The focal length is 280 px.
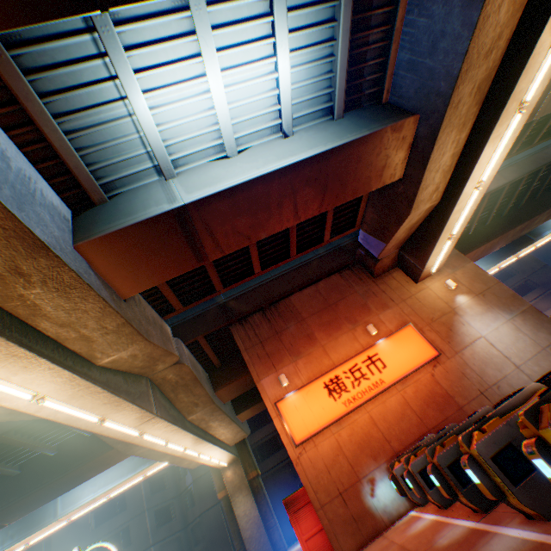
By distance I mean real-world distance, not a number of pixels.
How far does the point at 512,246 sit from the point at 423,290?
19488mm

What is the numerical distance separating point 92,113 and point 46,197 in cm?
201

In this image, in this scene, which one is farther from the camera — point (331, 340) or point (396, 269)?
point (396, 269)

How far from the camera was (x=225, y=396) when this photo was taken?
15719mm

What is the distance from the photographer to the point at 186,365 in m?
11.4

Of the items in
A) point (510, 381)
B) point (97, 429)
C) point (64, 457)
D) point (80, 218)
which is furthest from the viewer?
point (64, 457)

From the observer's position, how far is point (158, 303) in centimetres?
1089

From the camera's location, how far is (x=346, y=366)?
11.2 meters

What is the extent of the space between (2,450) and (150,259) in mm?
13200

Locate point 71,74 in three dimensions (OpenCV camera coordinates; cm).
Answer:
(-395, -388, 532)

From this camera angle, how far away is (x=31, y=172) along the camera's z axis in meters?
5.59

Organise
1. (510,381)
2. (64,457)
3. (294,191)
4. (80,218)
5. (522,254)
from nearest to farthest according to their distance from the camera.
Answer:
(80,218) → (294,191) → (510,381) → (64,457) → (522,254)

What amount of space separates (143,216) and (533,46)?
9785 millimetres

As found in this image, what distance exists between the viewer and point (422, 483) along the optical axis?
695 centimetres

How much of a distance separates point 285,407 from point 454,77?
11.3 metres

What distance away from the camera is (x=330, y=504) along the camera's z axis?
344 inches

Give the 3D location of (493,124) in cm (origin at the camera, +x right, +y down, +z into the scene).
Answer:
(609, -422, 769)

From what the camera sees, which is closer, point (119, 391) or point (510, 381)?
point (119, 391)

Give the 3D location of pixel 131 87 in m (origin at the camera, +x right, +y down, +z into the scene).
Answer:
(-2.92, -3.81, 5.57)

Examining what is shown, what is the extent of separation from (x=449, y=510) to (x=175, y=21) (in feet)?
39.5

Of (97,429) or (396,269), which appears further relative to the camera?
(396,269)

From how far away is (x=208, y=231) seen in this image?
7348 mm

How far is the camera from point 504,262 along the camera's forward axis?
25.3 meters
